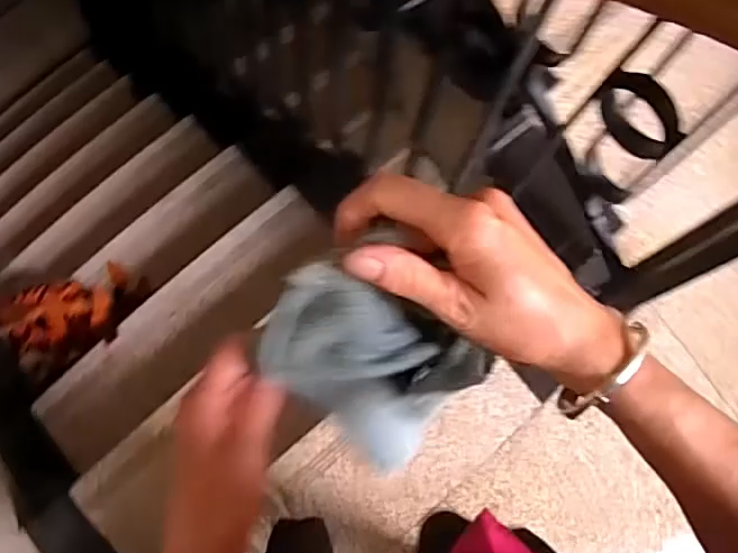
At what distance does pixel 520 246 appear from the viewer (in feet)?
0.97

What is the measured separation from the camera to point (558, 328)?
29.6 centimetres

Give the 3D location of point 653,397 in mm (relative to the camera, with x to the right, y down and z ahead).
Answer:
(132, 53, 297)

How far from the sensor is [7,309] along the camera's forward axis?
63.99 inches

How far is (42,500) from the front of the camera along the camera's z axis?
157.6 centimetres

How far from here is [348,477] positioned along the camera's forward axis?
3.978 ft

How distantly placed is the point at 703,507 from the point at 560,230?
87.7 centimetres

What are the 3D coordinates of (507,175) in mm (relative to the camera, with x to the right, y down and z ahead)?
(270, -201, 1327)

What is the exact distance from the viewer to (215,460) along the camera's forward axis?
1.045 ft

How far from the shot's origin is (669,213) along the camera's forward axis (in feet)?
4.50

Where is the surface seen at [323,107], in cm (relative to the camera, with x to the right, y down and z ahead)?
(-9.0, -34.5, 136.5)

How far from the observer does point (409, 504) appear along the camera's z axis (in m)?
1.22

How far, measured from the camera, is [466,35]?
2.728 ft
